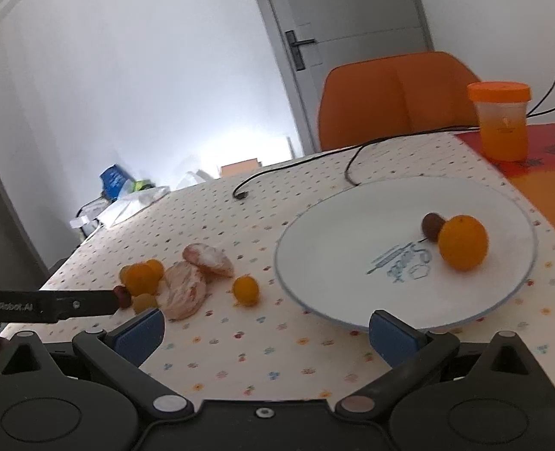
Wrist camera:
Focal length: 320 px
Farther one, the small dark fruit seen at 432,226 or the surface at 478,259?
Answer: The small dark fruit seen at 432,226
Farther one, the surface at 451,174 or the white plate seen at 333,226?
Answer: The surface at 451,174
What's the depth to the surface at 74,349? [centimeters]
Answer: Approximately 7.3cm
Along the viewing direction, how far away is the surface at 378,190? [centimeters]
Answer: Approximately 31.1cm
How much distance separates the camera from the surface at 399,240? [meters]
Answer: Approximately 0.273m
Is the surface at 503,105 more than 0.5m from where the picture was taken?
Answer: No
